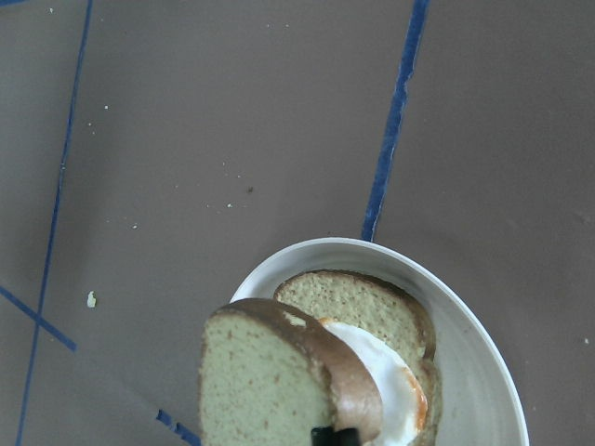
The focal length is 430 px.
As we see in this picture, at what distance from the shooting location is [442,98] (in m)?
0.25

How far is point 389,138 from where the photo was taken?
26.8 centimetres

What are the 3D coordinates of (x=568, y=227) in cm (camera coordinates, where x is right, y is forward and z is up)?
(13.3, 21.1, -0.3)

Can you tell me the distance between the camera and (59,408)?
48.8 centimetres

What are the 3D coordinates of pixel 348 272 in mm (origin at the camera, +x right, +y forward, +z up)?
(30, 257, -31)

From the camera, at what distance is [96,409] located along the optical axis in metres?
0.44

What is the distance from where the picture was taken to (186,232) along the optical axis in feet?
1.23

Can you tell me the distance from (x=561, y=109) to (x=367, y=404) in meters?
0.17

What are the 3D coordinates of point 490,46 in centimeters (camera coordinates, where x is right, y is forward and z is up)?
(10.5, 23.6, 9.6)

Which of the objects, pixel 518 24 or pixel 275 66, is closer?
pixel 518 24

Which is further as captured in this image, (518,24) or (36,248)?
(36,248)

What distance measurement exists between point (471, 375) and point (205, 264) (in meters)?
0.22

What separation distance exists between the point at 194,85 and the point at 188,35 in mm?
48

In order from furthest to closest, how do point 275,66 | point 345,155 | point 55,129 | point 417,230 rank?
point 55,129 → point 275,66 → point 345,155 → point 417,230

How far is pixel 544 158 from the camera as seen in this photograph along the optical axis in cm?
21.8

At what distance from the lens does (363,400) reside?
153 mm

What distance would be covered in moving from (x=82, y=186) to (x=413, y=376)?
41.4 cm

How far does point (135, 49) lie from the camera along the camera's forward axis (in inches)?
17.05

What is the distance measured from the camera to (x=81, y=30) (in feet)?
1.63

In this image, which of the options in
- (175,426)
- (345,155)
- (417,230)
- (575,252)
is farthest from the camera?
(175,426)

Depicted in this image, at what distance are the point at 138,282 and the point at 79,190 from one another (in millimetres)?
150

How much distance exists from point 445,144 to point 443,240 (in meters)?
0.06

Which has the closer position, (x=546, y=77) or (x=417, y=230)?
(x=546, y=77)
